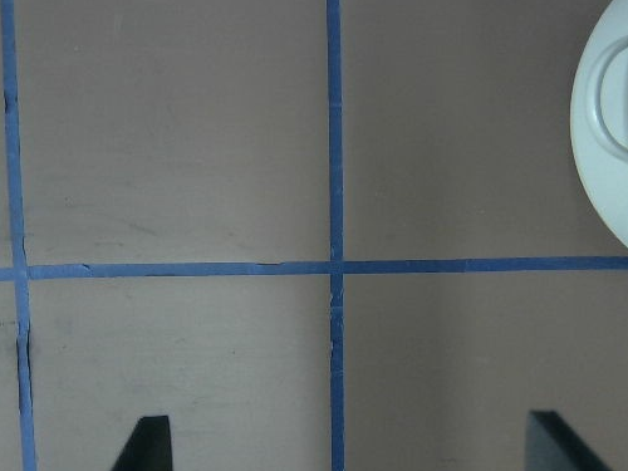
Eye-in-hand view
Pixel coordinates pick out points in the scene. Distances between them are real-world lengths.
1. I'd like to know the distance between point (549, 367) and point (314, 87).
Roughly 277 millimetres
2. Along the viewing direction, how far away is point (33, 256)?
Roughly 437 millimetres
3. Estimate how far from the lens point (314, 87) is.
Roughly 426 millimetres
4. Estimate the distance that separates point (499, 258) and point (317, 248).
Roughly 137 millimetres
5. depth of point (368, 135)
Roughly 431 millimetres
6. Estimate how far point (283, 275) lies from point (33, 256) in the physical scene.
Roughly 190 millimetres
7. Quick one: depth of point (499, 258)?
Roughly 442 millimetres
